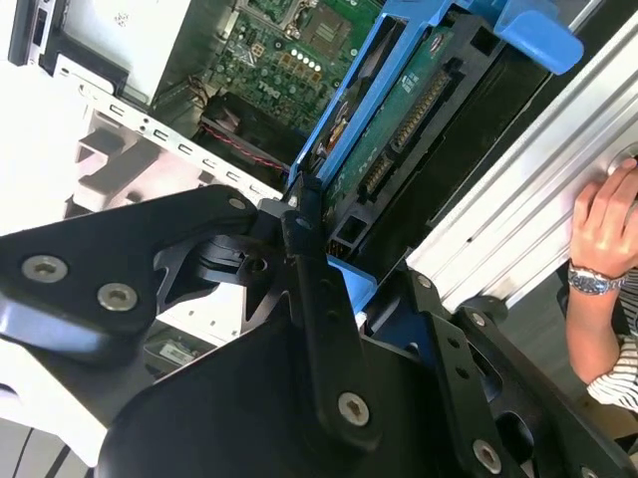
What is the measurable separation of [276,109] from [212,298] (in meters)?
0.335

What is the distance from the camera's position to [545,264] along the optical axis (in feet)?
1.883

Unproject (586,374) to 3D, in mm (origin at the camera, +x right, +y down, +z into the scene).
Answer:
(461, 238, 669)

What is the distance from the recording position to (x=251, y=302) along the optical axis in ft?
0.366

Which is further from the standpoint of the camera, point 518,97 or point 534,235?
point 534,235

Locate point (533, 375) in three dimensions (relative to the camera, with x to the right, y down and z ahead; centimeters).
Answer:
(5.8, 3.8, 10.5)

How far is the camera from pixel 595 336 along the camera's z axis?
2.009 ft

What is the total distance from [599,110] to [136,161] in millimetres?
545

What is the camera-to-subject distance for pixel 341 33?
0.412 m

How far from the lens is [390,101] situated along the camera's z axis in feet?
0.424

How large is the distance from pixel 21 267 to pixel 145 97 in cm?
29.3

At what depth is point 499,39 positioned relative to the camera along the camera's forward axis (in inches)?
3.76

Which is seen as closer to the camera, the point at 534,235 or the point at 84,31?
the point at 84,31

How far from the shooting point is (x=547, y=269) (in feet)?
1.894

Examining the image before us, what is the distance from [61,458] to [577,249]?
1.344m

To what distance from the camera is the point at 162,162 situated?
0.511m

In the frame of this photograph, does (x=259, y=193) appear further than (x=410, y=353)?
Yes

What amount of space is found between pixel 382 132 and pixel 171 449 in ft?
0.332

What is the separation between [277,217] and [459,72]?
0.211 feet

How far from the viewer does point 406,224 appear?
0.122 m

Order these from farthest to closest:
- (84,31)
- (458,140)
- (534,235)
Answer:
1. (534,235)
2. (84,31)
3. (458,140)

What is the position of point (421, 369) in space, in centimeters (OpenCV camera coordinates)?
(2.4, 3.1, 9.2)

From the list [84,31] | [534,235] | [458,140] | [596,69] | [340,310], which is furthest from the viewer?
[534,235]
